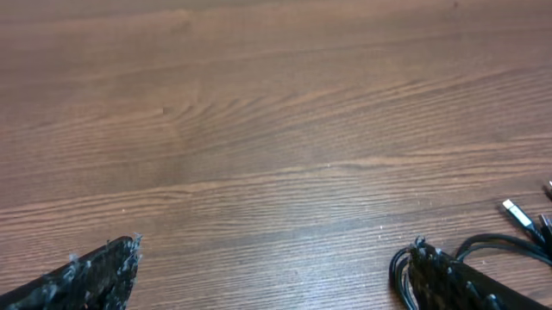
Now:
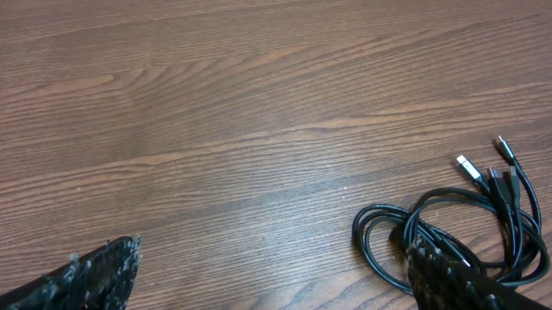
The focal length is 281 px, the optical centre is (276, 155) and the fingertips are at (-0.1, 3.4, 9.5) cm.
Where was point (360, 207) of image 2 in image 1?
[398, 248]
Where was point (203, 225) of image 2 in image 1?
[237, 254]
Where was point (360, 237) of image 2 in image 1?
[398, 280]
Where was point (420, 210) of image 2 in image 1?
[464, 256]
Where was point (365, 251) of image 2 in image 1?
[404, 296]
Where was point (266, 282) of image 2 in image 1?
out of view
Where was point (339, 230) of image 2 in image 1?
[375, 271]
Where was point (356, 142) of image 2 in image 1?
[392, 181]
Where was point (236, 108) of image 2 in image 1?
[274, 143]
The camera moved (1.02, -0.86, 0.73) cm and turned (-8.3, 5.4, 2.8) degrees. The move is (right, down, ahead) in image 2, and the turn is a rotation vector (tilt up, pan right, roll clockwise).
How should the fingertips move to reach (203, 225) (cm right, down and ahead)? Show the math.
Match in image 1: (237, 254)
Lens distortion: small
With the camera's turn undone = (237, 254) rotated by (8.3, -5.4, -2.8) degrees = (215, 214)
Parallax in x = 215 − 203 = 12 px
Pixels from centre = 215 − 276 = -61 px
Depth = (focal length × move right − pixels from centre × move ahead) ÷ parallax = (281 × 1.02 − (-61) × 0.73) ÷ 12 = (286.62 − (-44.53)) ÷ 12 = 331.15 ÷ 12 = 27.6 cm
Right of the camera = (x − centre x) × depth ÷ focal length = (203 − 276) × 27.6 ÷ 281 = -7.2 cm
Down from the camera = (y − centre y) × depth ÷ focal length = (225 − 155) × 27.6 ÷ 281 = 6.9 cm
Offset = (right, down, depth) − fingertips = (-7.2, 6.9, 27.6) − (-0.1, 3.4, 9.5) = (-7.1, 3.5, 18.1) cm
If I closed now, would that point be between the fingertips? no
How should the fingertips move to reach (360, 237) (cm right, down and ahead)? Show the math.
Match in image 1: (398, 280)
Lens distortion: small
With the camera's turn undone = (398, 280) rotated by (8.3, -5.4, -2.8) degrees = (367, 226)
Parallax in y = 226 − 237 = -11 px
Pixels from centre = 226 − 155 = 71 px
Depth = (focal length × move down − pixels from centre × move ahead) ÷ parallax = (281 × (-0.86) − 71 × 0.73) ÷ (-11) = (-241.66 − 51.83) ÷ (-11) = -293.49 ÷ (-11) = 26.7 cm
Right of the camera = (x − centre x) × depth ÷ focal length = (360 − 276) × 26.7 ÷ 281 = 8.0 cm
Down from the camera = (y − centre y) × depth ÷ focal length = (237 − 155) × 26.7 ÷ 281 = 7.8 cm
Offset = (right, down, depth) − fingertips = (8.0, 7.8, 26.7) − (-0.1, 3.4, 9.5) = (8.1, 4.4, 17.2) cm
If I closed now, would that point be between the fingertips? no
